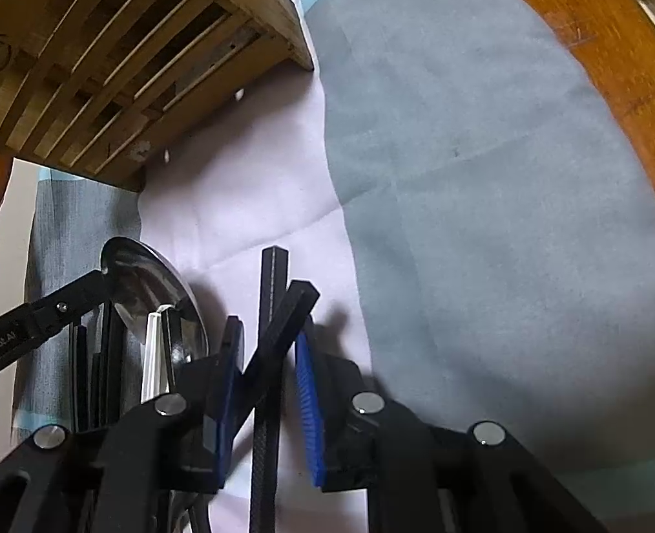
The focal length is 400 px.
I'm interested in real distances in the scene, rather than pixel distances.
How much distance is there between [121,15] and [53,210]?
223 mm

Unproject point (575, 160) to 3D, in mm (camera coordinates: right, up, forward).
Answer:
(67, 26, 89)

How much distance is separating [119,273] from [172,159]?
0.08 meters

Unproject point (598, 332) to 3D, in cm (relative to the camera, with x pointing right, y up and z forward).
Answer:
(6.6, -1.7, 7.9)

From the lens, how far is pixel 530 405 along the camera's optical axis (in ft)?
0.28

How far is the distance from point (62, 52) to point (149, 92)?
0.04 meters

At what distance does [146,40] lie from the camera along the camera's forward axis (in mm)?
120

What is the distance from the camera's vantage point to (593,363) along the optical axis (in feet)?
0.26

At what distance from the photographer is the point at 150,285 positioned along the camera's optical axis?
0.14 meters

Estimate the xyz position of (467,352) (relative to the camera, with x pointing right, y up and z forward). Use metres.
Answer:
(0.037, -0.023, 0.099)

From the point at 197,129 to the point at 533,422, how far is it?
19.1cm

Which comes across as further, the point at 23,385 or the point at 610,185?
the point at 23,385

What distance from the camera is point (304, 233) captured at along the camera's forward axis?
14.0 cm

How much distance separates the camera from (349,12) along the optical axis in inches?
5.53

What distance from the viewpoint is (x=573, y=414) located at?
3.12 inches

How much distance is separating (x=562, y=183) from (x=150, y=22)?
14.5 centimetres

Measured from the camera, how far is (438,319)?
0.11 metres

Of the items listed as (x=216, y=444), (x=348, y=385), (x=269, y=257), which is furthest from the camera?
(x=269, y=257)

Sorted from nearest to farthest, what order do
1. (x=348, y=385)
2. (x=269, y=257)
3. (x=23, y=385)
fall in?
(x=348, y=385) < (x=269, y=257) < (x=23, y=385)

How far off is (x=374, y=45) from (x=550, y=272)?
0.10m

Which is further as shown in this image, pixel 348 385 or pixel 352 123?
pixel 352 123

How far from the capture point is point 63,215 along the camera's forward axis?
26.8 cm

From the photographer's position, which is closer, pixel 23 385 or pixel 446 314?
pixel 446 314
